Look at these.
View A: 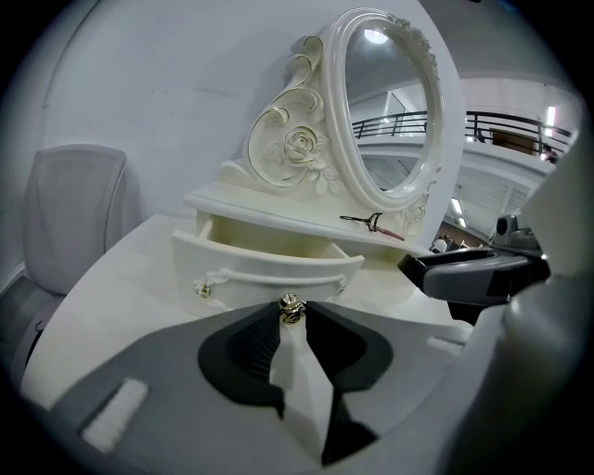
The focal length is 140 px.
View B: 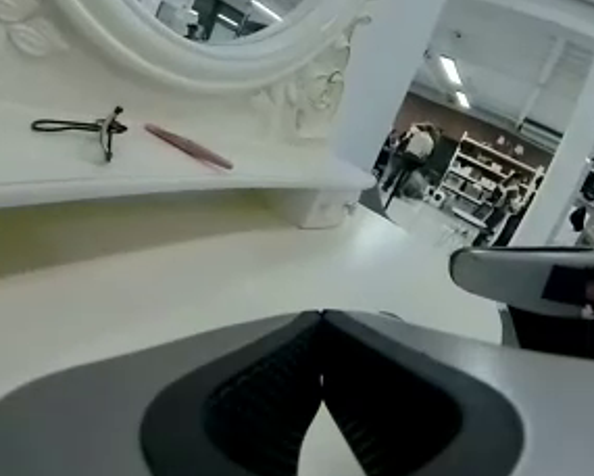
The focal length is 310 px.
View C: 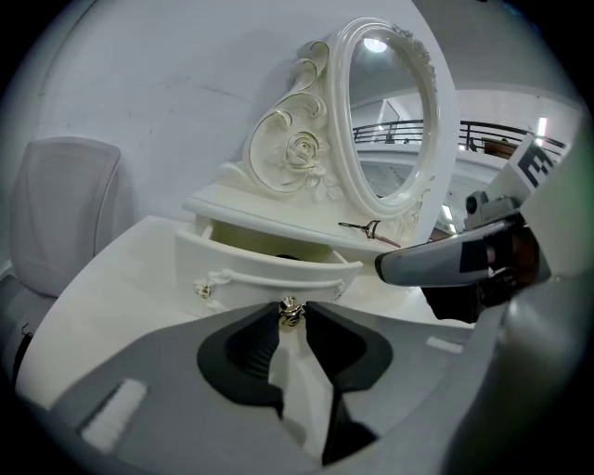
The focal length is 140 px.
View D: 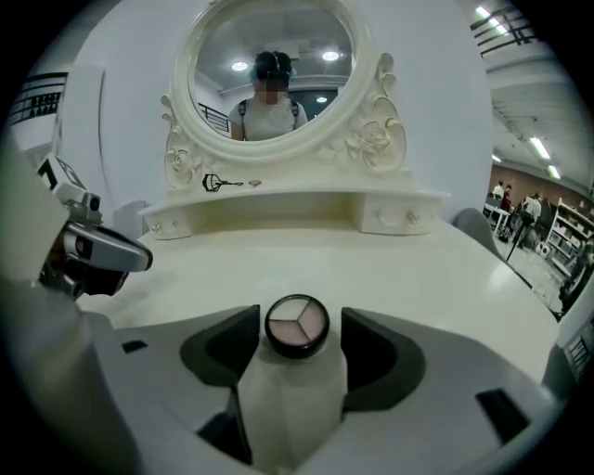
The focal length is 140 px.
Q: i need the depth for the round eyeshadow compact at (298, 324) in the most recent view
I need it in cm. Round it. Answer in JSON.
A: {"result_cm": 9}
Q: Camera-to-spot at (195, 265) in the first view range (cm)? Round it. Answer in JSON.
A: {"result_cm": 9}
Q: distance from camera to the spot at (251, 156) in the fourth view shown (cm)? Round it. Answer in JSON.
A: {"result_cm": 29}
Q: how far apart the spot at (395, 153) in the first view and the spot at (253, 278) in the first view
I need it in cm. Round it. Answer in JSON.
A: {"result_cm": 413}
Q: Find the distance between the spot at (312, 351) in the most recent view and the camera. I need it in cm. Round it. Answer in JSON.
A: {"result_cm": 7}
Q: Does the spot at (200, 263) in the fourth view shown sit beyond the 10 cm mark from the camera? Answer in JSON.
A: {"result": true}
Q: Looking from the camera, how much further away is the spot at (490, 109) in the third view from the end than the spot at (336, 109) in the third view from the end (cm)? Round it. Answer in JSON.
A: {"result_cm": 350}
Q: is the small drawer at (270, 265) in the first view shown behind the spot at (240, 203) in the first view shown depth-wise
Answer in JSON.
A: {"result": false}
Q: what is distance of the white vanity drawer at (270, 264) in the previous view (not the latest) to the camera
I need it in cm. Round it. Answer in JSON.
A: {"result_cm": 10}
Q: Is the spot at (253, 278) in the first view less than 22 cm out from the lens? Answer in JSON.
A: {"result": true}
